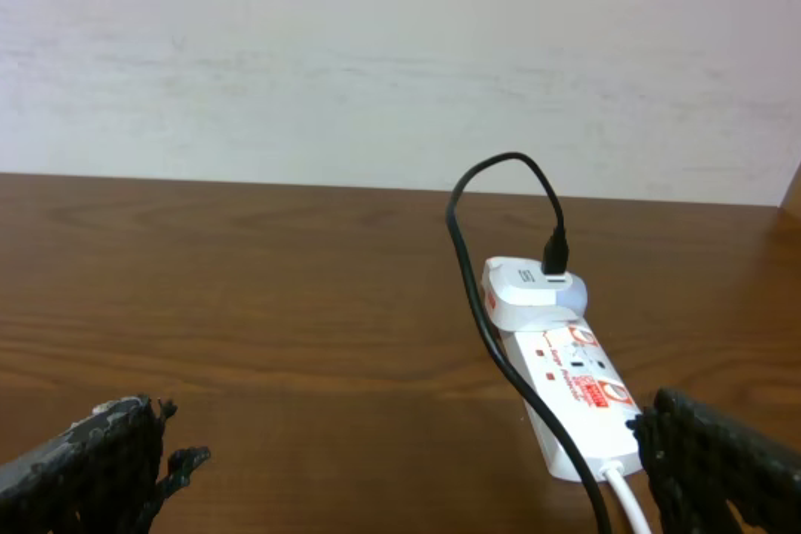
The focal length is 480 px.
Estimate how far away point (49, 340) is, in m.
0.344
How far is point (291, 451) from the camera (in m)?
0.277
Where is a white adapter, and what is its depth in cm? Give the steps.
Location: (534, 303)
Endpoints: (518, 259), (613, 468)
Span in pixels = √((613 − 518)² + (468 − 259)²) = 230 px
True span ≈ 15.1 cm
Distance from the camera = focal length × true span ÷ span in pixels = 480 × 15.1 ÷ 230 = 31.5 cm
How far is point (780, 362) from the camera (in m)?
0.374
